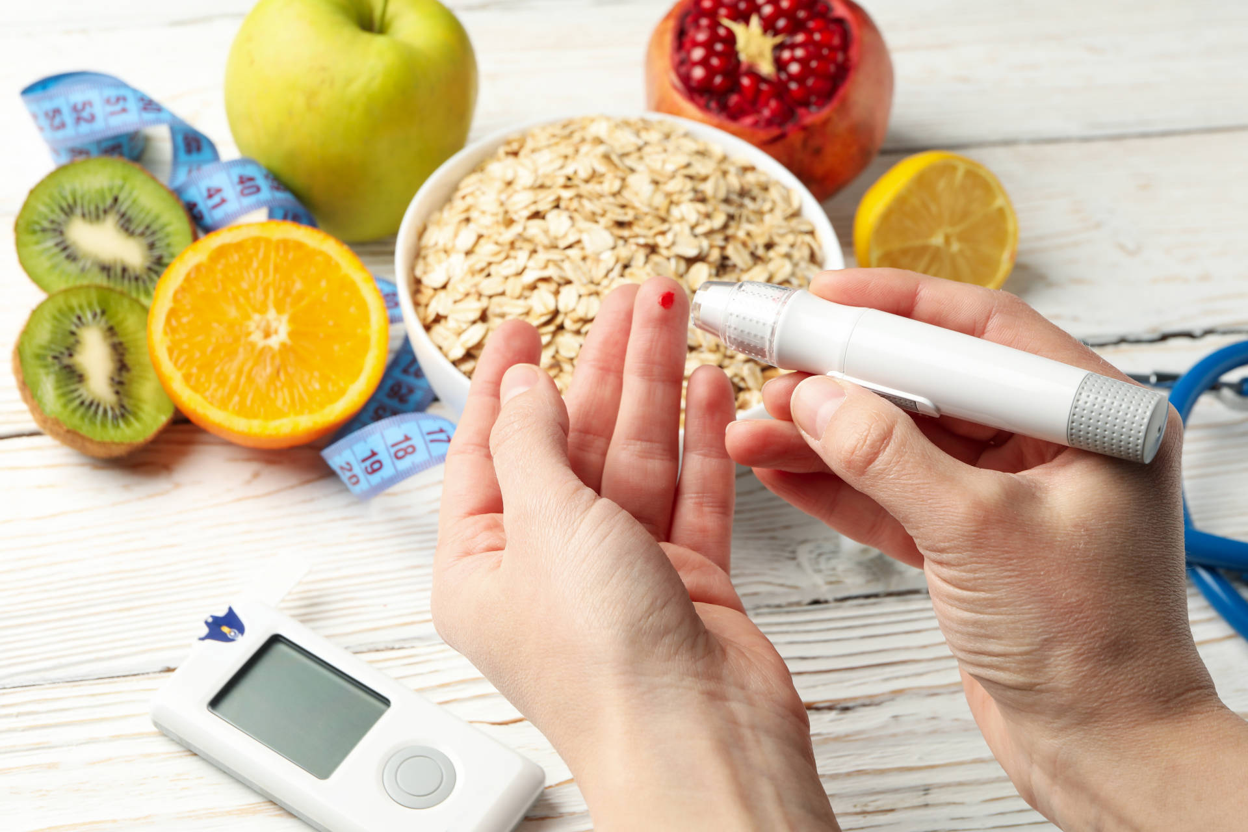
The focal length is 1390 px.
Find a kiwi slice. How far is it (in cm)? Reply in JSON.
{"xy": [101, 227], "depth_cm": 44.0}
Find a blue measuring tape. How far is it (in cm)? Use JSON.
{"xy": [220, 203], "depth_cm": 45.9}
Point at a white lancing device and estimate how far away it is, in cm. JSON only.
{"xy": [934, 367], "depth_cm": 32.3}
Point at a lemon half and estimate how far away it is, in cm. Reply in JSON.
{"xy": [938, 221], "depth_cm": 46.8}
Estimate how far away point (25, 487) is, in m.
0.424
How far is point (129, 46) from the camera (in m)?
0.530
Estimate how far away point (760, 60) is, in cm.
48.4
